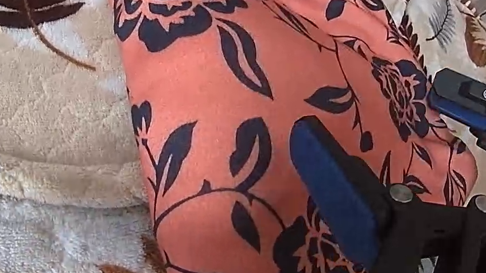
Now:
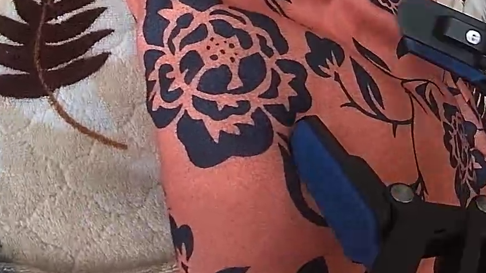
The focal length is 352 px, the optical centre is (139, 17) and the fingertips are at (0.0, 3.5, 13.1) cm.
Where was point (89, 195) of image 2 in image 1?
[62, 103]
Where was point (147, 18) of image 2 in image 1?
out of view
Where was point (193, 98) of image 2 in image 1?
[149, 5]
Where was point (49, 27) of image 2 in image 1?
out of view
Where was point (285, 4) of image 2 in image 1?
out of view
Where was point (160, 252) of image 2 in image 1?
[121, 156]
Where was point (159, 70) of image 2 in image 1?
out of view
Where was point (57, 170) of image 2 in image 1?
[37, 81]
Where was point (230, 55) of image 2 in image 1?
out of view
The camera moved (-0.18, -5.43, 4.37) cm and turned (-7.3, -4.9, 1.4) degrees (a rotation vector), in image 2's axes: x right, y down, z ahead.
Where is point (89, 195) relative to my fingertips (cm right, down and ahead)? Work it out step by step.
In image 1: (62, 103)
Lens distortion: too large to triangulate
Depth by eye ≈ 13.5 cm
Right of the camera ≈ -2.1 cm
Down from the camera ≈ 7.6 cm
Offset = (right, down, depth) - fingertips = (-2.1, 7.6, 13.5) - (0.0, 3.5, 13.1) = (-2.1, 4.1, 0.4) cm
Between the fingers? no
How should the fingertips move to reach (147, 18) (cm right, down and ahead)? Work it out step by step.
In image 1: out of view, so can't triangulate
Depth by eye ≈ 14.1 cm
Right of the camera = (x - centre x) · depth / focal length = (147 - 139) · 14.1 / 352 = 0.3 cm
Down from the camera = (y - centre y) · depth / focal length = (18 - 17) · 14.1 / 352 = 0.0 cm
Offset = (right, down, depth) - fingertips = (0.3, 0.0, 14.1) - (0.0, 3.5, 13.1) = (0.3, -3.5, 1.0) cm
Between the fingers? no
